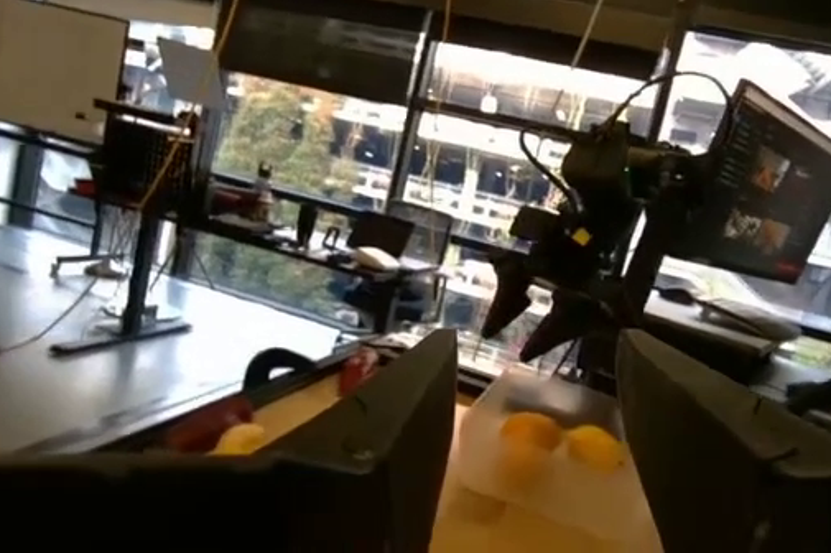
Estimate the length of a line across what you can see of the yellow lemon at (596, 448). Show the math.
Actual size ≈ 7.1 cm
Opposite edges: (566, 434), (623, 460)
Size in the image = √((623 - 566)² + (460 - 434)²) = 63 px
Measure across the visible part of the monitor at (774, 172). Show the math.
Actual size ≈ 35.1 cm
Opposite edges: (732, 270), (800, 113)
Size in the image = √((800 - 732)² + (270 - 113)²) = 171 px
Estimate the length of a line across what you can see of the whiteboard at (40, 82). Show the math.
Actual size ≈ 78.0 cm
Opposite edges: (30, 128), (57, 6)
Size in the image = √((57 - 30)² + (128 - 6)²) = 125 px
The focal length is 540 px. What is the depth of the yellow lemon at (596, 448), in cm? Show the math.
Depth = focal length × actual size / size in the image = 540 × 7.1 / 63 = 60.9 cm
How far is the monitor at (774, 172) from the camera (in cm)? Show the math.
Depth = focal length × actual size / size in the image = 540 × 35.1 / 171 = 110.8 cm
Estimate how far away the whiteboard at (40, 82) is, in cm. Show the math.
Depth = focal length × actual size / size in the image = 540 × 78.0 / 125 = 337.0 cm
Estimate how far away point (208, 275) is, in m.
3.73
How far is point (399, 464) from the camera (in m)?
0.06
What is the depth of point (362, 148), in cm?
342.2
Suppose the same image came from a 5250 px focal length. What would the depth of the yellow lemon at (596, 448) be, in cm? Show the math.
Depth = focal length × actual size / size in the image = 5250 × 7.1 / 63 = 591.7 cm
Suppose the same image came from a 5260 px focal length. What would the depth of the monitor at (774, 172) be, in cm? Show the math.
Depth = focal length × actual size / size in the image = 5260 × 35.1 / 171 = 1079.7 cm
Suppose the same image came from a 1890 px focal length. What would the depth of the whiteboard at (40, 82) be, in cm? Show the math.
Depth = focal length × actual size / size in the image = 1890 × 78.0 / 125 = 1179.4 cm
